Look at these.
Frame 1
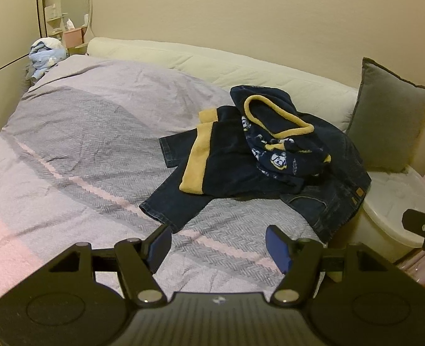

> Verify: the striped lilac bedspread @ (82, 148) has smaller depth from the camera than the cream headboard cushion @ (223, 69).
yes
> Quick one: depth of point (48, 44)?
114.1 centimeters
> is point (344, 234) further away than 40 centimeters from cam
yes
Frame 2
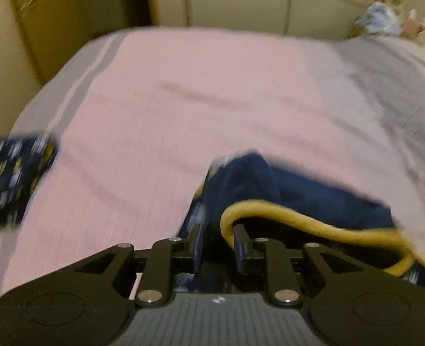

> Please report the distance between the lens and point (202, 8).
157.7 centimeters
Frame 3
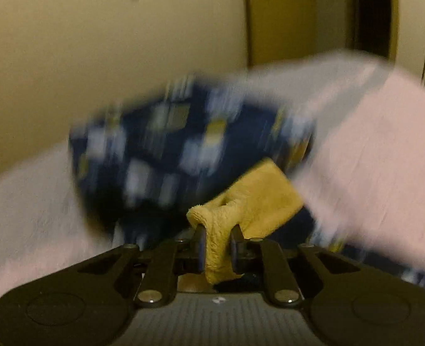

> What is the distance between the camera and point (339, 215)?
23.3 centimeters
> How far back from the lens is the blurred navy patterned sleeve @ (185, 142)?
24.8 centimeters
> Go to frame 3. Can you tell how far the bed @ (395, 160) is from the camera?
29.9 centimeters
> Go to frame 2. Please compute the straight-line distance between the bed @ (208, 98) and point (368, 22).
145.8 centimeters
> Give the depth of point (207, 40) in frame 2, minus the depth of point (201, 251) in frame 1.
50.7 centimeters
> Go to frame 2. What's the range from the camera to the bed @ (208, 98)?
73.9 centimeters
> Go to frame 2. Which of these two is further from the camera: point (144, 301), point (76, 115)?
point (76, 115)
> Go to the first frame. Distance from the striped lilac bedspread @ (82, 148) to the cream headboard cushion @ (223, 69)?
59.9 centimeters
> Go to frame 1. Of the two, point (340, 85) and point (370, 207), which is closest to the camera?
point (370, 207)
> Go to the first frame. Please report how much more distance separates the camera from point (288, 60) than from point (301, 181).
28.6 centimeters
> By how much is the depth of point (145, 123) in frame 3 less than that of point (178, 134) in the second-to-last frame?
37.3 centimeters
